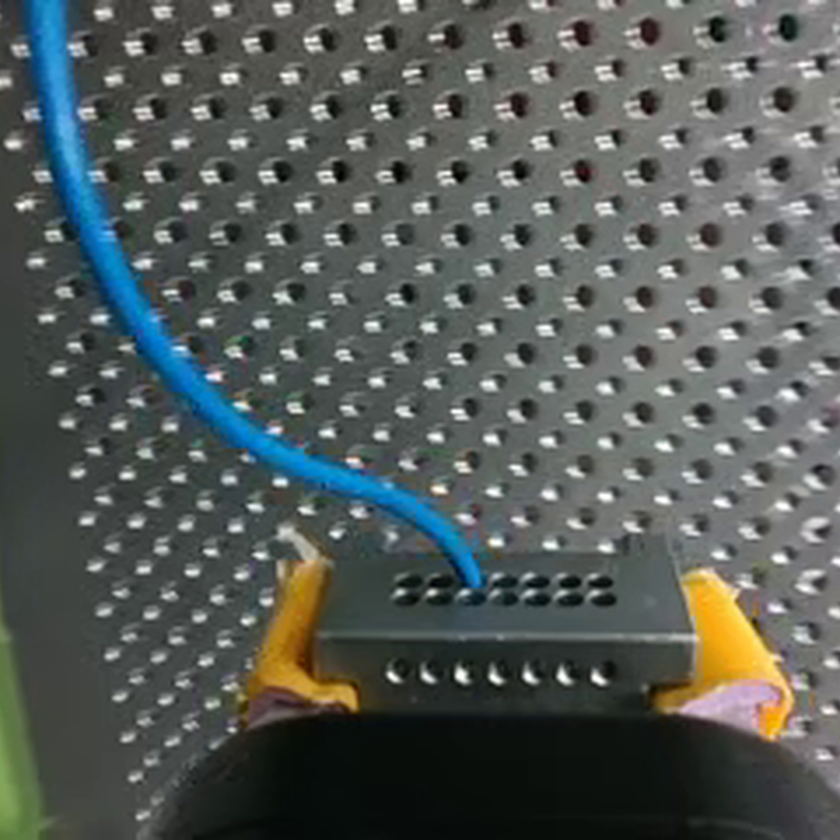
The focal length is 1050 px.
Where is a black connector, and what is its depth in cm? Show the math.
Position in the image: (505, 628)
Edge pixels: (317, 624), (694, 629)
Size in the image = √((694 - 317)² + (629 - 624)²) = 377 px
True size ≈ 4.0 cm
Distance = focal length · true size / size in the image = 1050 · 4.0 / 377 = 11.1 cm
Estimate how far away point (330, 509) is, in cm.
38.9
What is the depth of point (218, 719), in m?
0.432
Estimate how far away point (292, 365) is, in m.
0.371
